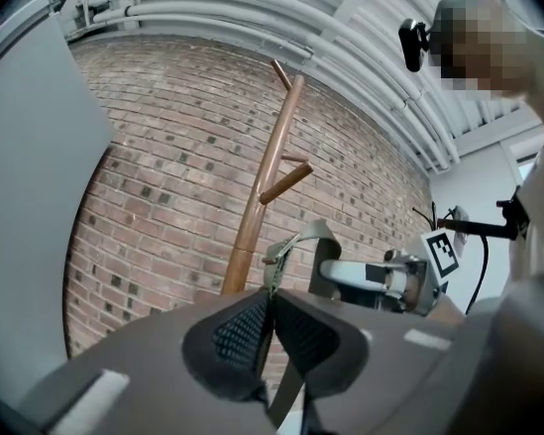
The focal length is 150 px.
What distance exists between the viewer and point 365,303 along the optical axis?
0.15 meters

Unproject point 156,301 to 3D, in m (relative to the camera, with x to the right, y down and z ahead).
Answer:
(-0.409, 0.297, 0.406)

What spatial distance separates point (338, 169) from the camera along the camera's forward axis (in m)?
0.75

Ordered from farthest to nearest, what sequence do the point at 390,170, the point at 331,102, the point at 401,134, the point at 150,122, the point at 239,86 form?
the point at 401,134
the point at 390,170
the point at 331,102
the point at 239,86
the point at 150,122

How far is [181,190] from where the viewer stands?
0.49m

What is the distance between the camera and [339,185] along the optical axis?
73.3 centimetres

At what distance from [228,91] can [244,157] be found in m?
0.41

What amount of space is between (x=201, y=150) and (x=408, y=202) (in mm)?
1527

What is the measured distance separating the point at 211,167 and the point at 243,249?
1.488 ft

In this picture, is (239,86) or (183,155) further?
(239,86)

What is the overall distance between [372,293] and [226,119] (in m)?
0.77

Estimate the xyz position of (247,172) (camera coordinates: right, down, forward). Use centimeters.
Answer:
(-10.0, -18.1, 58.4)

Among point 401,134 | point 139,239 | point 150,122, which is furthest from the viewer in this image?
point 401,134

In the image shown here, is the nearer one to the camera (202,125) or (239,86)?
(202,125)

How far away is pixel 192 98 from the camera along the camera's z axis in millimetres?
554

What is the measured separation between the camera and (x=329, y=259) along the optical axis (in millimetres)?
169

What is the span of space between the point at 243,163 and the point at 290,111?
335 millimetres

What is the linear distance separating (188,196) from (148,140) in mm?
321

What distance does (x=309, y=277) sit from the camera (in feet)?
1.97

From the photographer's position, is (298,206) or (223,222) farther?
(298,206)

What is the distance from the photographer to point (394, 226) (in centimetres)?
86.7

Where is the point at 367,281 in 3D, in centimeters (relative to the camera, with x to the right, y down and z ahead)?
(10.3, 7.0, 13.8)

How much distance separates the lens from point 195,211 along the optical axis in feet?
1.64
